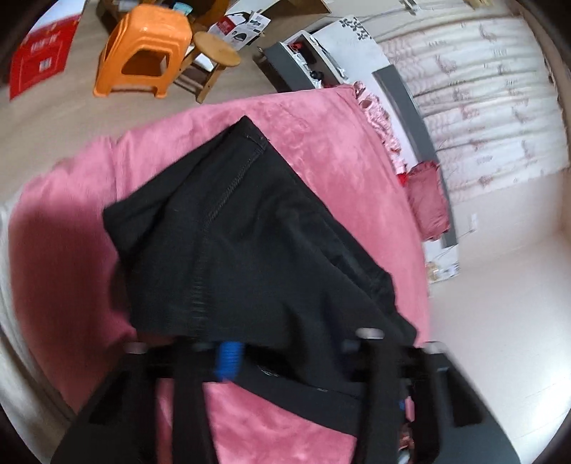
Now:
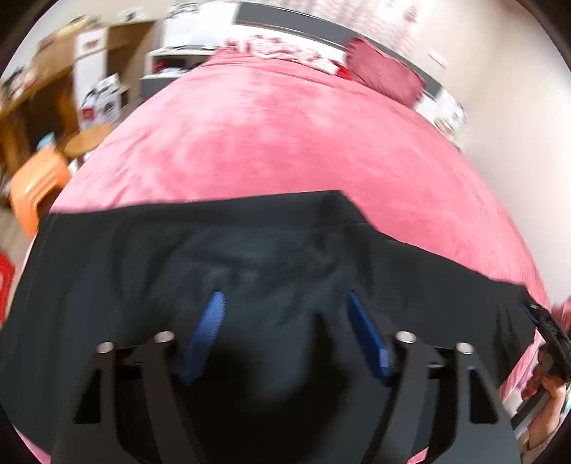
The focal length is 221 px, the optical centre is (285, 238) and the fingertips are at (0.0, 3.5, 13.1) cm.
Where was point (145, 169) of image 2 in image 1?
[307, 166]
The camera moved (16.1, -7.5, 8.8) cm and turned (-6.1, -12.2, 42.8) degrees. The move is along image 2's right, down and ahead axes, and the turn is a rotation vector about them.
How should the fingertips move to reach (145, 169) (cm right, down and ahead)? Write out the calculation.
Same point in image 1: (307, 166)
Lens distortion: too large to triangulate
Estimated depth ≈ 20.9 cm
Right of the camera ≈ -16.2 cm
Down from the camera ≈ -8.0 cm
From the fingertips = (right, down, depth) - fingertips = (-16.2, -8.0, 20.9) - (0.0, 3.5, 13.1) = (-16.2, -11.5, 7.8) cm
Between the fingers? no
